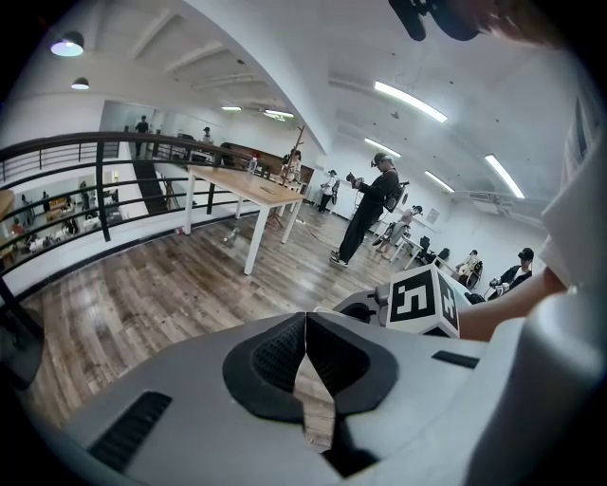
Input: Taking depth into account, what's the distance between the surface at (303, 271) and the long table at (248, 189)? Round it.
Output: About 1.1 meters
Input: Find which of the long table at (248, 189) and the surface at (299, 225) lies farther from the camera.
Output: The surface at (299, 225)
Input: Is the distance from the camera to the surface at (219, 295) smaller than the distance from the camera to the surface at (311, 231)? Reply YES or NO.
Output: YES
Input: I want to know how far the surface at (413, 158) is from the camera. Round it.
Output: About 3.9 meters
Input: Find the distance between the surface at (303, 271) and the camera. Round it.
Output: About 1.7 meters
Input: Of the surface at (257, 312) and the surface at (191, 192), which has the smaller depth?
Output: The surface at (257, 312)
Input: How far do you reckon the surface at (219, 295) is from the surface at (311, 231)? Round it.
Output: About 2.3 meters
